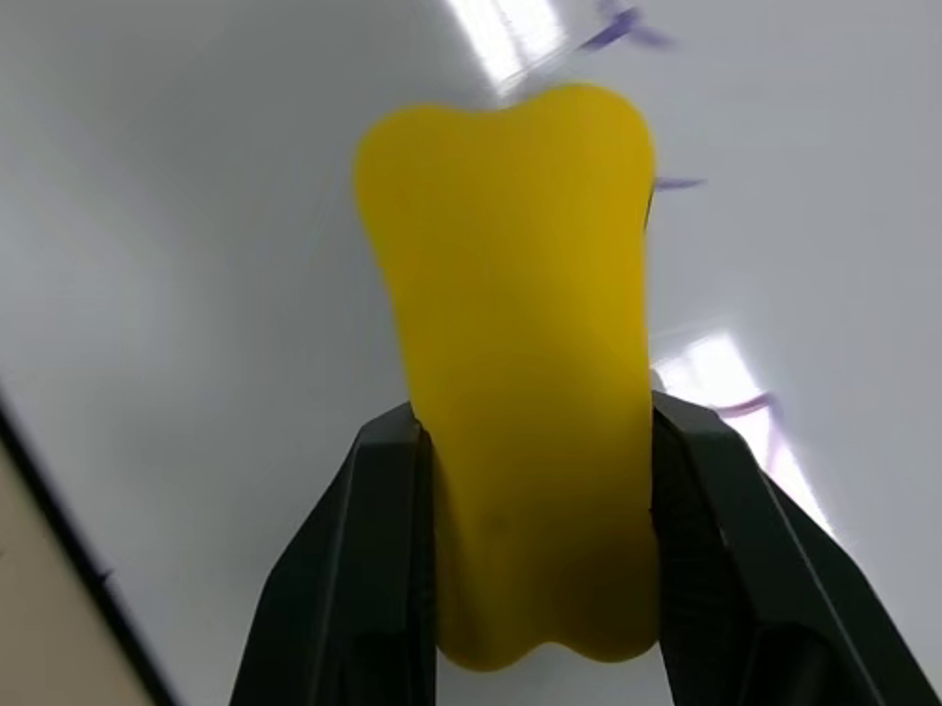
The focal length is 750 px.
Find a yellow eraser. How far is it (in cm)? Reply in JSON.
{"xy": [502, 215], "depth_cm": 8.0}
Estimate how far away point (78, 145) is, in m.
0.109
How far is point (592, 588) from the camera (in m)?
0.080
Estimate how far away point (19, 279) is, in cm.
11.2
